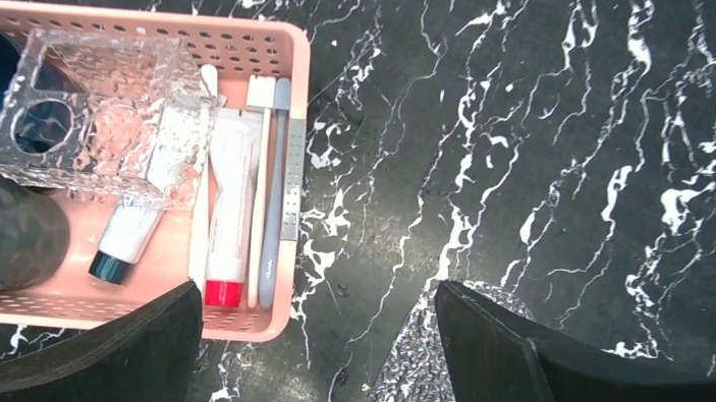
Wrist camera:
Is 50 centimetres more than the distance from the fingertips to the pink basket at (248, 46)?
yes
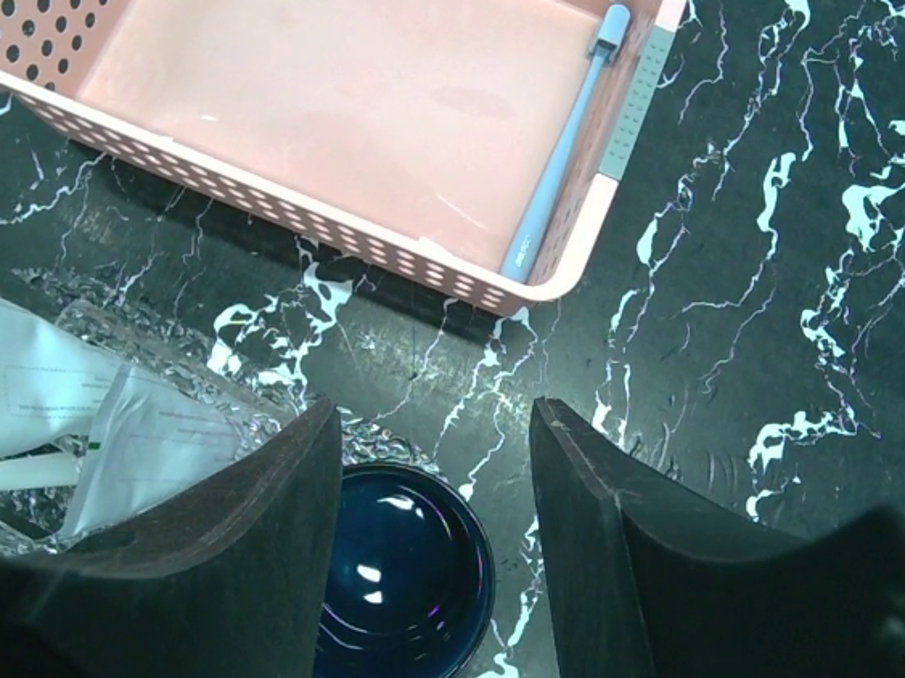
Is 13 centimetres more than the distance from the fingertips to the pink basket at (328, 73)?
no
